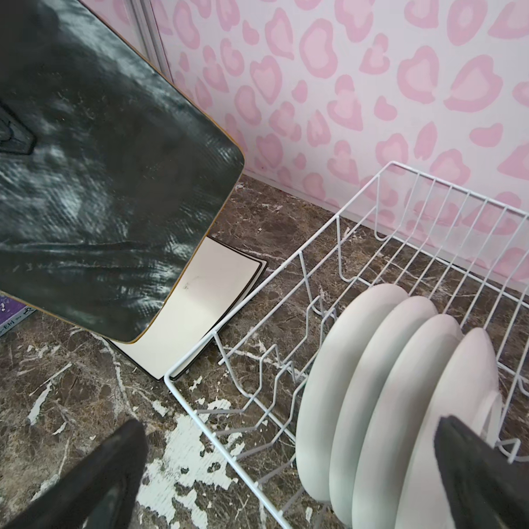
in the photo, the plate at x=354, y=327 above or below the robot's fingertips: Above
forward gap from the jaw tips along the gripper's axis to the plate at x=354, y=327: 12.1 cm
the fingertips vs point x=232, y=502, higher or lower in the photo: Higher
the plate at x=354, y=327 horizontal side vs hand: Right
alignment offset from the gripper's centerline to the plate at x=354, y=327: Right by 5.3 cm, then down by 5.5 cm
